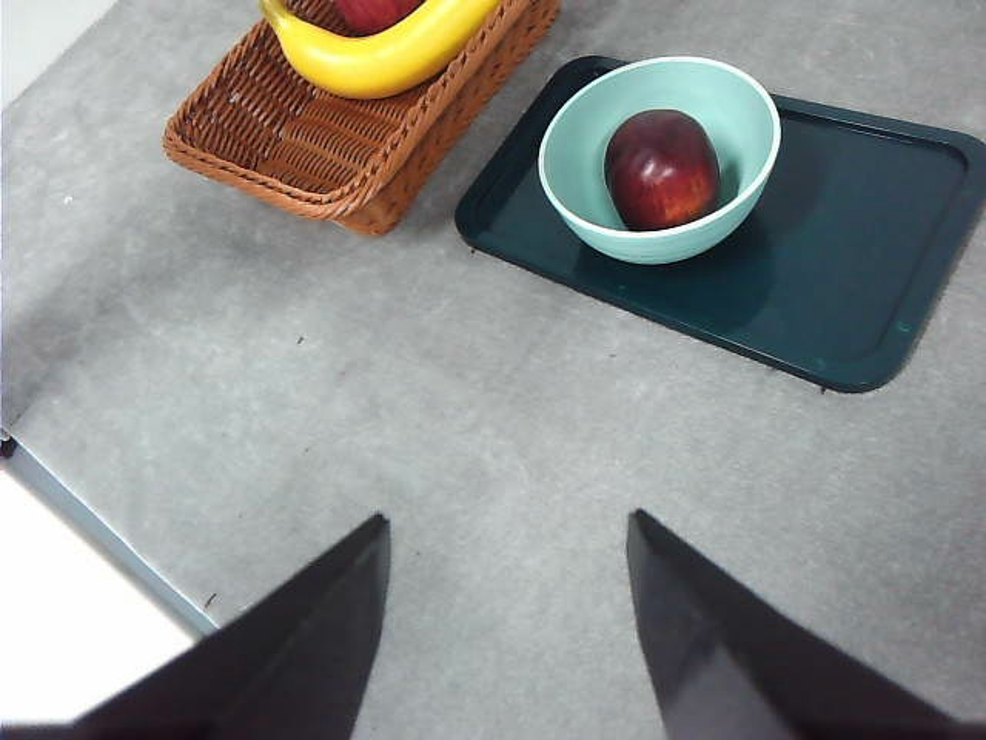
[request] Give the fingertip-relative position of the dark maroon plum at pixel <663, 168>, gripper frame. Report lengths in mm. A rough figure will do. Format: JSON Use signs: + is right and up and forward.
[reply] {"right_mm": 78, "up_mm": 39, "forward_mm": 255}
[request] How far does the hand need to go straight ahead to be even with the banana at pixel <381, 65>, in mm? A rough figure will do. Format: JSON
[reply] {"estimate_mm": 409}
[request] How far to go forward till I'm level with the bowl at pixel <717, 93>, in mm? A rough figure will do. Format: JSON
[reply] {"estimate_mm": 295}
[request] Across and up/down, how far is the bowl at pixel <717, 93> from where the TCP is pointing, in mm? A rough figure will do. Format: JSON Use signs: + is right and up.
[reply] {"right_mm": 112, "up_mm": 74}
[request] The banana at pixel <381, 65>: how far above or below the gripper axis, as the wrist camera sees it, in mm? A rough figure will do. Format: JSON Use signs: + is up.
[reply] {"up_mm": 92}
